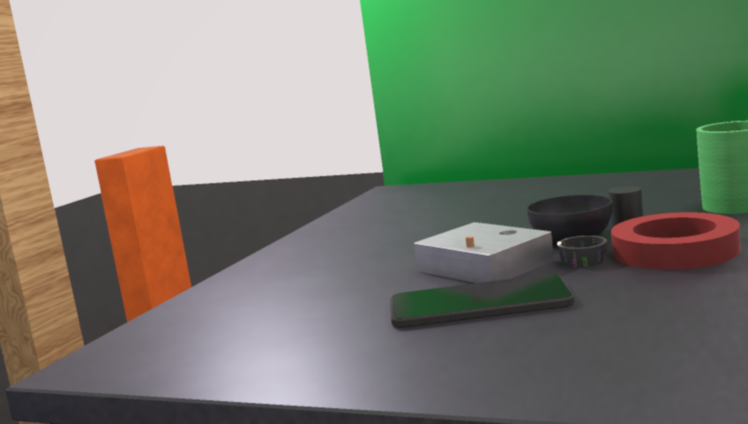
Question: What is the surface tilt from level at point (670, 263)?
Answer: 90 degrees

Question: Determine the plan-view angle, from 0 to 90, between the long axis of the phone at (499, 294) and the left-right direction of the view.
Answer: 1 degree

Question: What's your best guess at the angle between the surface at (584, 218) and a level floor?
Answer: 84 degrees

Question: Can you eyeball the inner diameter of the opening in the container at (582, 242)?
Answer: 4.1 cm

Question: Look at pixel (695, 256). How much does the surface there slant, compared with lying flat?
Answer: 90 degrees

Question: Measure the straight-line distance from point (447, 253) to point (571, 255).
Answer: 11.7 cm

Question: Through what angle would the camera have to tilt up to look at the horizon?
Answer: 12 degrees

